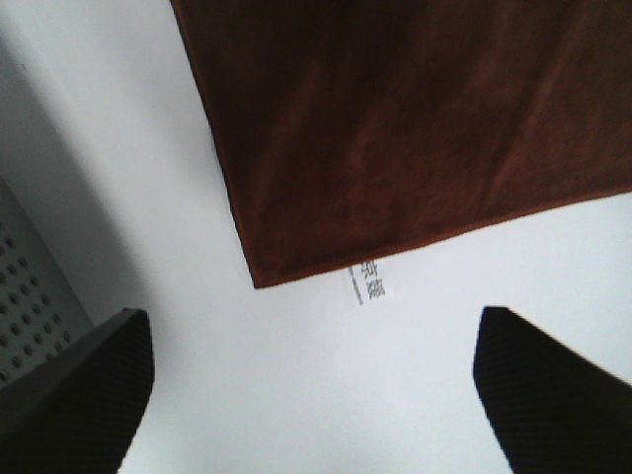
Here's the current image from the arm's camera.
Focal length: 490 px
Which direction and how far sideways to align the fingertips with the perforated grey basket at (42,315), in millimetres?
left: 127
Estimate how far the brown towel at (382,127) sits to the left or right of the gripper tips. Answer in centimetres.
right: 4.0
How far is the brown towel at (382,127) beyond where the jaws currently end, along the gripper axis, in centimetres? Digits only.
16.3
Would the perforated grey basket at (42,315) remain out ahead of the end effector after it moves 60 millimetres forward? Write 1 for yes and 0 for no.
1
